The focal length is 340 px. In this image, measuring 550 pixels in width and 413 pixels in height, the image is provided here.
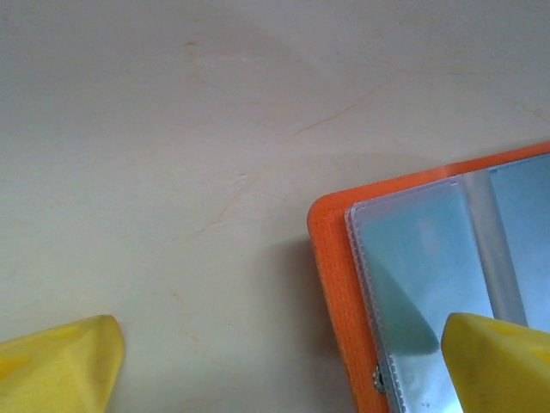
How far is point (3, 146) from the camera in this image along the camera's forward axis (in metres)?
0.091

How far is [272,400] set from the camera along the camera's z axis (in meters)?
0.107

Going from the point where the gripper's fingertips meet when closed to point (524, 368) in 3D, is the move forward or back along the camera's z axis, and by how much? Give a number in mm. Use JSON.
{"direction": "back", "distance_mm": 30}

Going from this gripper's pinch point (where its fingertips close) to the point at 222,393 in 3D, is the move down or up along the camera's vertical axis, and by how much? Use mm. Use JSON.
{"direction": "down", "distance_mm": 22}

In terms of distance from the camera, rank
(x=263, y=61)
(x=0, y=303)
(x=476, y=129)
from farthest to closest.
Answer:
1. (x=476, y=129)
2. (x=263, y=61)
3. (x=0, y=303)

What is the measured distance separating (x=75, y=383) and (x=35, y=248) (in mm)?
39

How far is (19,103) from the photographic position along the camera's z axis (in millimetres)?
93

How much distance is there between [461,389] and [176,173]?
98mm

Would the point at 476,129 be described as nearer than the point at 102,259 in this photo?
No

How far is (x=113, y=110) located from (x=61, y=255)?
0.044m

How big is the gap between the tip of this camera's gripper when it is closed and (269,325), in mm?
15

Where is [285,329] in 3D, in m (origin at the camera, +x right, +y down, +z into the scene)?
(0.003, 0.040, 0.109)

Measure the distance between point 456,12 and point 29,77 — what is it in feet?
0.519

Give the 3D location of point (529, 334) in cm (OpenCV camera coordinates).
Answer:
(5.7, 2.9, 7.5)

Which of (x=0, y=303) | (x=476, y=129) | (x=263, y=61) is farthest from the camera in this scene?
(x=476, y=129)

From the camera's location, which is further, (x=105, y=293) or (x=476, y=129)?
(x=476, y=129)

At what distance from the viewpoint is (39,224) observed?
0.092m

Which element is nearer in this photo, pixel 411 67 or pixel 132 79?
pixel 132 79

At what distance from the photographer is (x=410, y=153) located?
0.128 metres

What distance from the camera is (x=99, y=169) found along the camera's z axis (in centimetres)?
9.7

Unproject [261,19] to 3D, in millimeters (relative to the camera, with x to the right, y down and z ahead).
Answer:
(-5, -64, 115)

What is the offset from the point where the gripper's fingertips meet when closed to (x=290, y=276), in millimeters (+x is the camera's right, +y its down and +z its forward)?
(3, -12, 17)

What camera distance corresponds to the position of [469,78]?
139 millimetres

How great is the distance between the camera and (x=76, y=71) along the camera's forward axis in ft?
0.320

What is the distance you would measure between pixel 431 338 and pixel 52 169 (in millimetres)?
120

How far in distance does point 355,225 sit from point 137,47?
0.085 m

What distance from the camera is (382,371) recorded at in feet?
0.305
